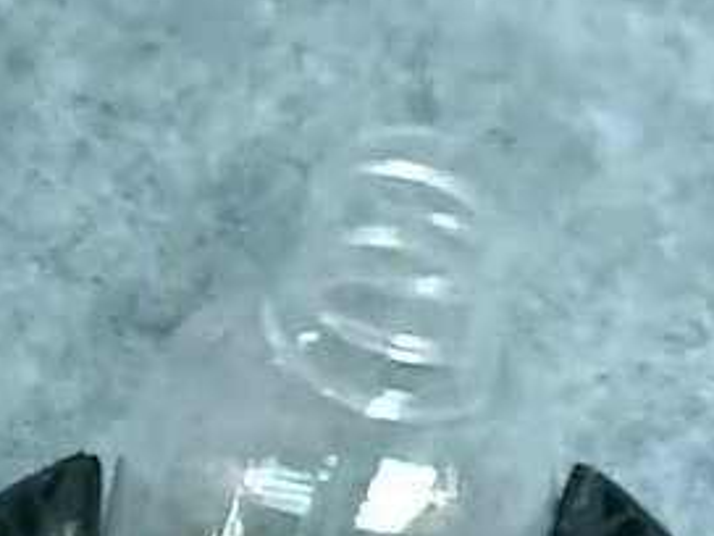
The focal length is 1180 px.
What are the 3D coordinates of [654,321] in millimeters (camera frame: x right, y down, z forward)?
(31, 6, 130)

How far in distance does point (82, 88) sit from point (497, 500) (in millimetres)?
63

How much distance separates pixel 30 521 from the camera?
0.11 metres

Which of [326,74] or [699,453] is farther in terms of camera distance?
[699,453]

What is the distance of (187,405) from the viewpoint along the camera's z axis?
5.02 inches

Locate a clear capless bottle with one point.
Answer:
(379, 356)

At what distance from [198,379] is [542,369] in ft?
0.12

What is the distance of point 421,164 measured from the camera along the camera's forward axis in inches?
4.71

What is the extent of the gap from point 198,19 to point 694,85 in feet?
0.15

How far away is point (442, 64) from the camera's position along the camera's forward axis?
11.4 cm

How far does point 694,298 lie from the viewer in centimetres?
12.8

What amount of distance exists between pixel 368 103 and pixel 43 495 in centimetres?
5.0

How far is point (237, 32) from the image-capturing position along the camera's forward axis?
0.11 m

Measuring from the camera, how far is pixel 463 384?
4.98 inches

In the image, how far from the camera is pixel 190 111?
11.6 centimetres

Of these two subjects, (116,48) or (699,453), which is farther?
(699,453)

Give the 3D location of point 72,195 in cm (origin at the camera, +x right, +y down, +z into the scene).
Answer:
(-2.9, -0.8, 12.0)
